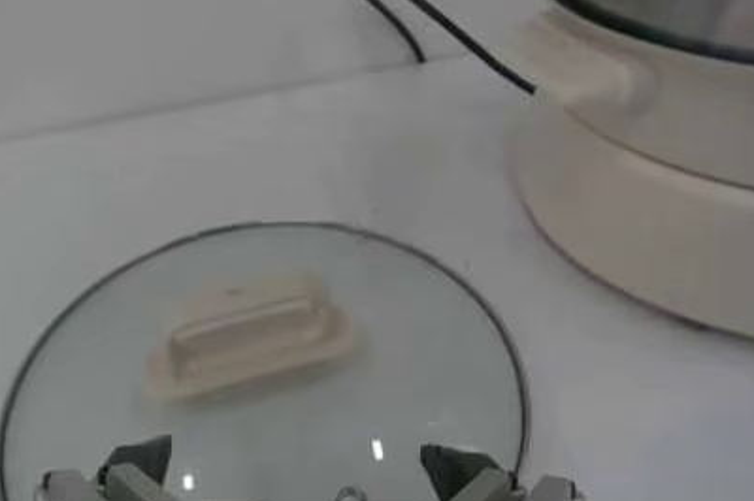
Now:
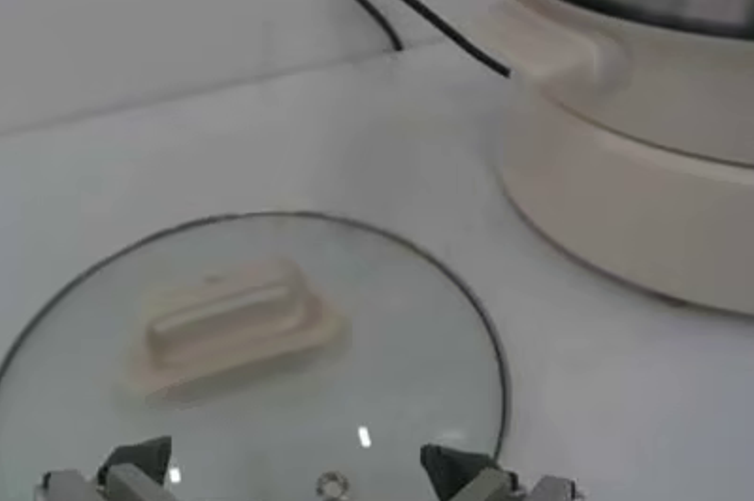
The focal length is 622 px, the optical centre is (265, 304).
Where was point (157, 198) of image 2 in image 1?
[178, 206]
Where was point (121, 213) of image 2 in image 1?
[143, 220]
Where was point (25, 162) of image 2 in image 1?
[48, 166]
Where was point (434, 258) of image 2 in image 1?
[454, 274]
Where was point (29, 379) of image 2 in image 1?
[49, 382]
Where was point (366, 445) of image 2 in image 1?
[379, 457]
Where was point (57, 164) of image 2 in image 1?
[80, 169]
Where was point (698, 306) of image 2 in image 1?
[719, 329]
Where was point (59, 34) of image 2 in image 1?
[85, 41]
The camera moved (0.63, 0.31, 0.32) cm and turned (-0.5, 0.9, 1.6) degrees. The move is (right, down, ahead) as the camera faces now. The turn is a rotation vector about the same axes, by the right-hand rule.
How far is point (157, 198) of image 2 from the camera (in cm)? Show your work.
Same point in image 1: (178, 206)
Lens distortion: small
With the camera's turn undone = (178, 206) rotated by (0.5, -0.9, -1.6) degrees = (165, 203)
Disparity in x = 165 - 157 = 8 px, too small to triangulate
Depth by eye: about 48.2 cm
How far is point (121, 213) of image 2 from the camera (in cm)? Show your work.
Same point in image 1: (143, 220)
Lens distortion: small
With the camera's turn undone = (143, 220) rotated by (0.5, -0.9, -1.6) degrees = (130, 218)
Disparity in x = 130 - 121 = 9 px, too small to triangulate
Depth by eye: about 47.5 cm
